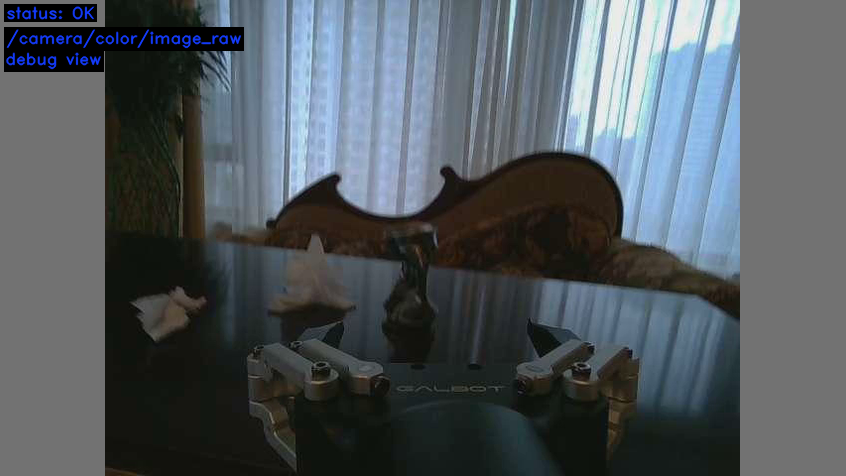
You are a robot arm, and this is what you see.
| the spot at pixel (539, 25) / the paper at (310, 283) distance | 235 centimeters |
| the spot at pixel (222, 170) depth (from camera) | 261 centimeters |
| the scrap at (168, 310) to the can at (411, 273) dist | 22 centimeters |
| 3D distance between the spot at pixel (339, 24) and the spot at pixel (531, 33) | 113 centimeters |
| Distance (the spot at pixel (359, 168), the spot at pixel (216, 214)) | 109 centimeters |
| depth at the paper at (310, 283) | 41 centimeters |
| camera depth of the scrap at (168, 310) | 34 centimeters |
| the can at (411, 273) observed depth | 36 centimeters |
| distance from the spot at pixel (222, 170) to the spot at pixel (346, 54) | 113 centimeters |
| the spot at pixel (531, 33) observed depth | 222 centimeters |
